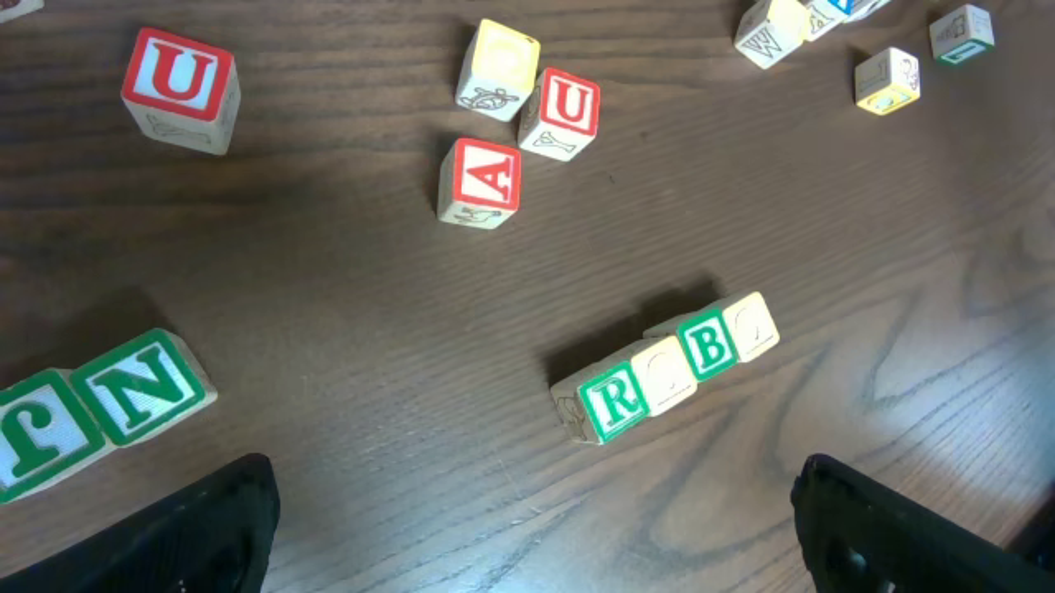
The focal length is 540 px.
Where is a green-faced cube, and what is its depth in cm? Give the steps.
Position in the image: (144, 386)
Opposite edges: (119, 348), (167, 427)
Span in pixels = √((167 - 119)² + (427 - 348)²) = 92 px
Actual span ≈ 3.0 cm
Depth = focal length · actual span / span in pixels = 540 · 3.0 / 92 = 17.6 cm
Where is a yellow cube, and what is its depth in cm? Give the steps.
Position in the image: (887, 74)
Opposite edges: (888, 50), (888, 112)
Span in pixels = 112 - 50 = 62 px
Actual span ≈ 4.3 cm
Depth = focal length · actual span / span in pixels = 540 · 4.3 / 62 = 37.5 cm
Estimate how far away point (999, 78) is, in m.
0.480
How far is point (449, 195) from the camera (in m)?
0.235
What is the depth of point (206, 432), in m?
0.204
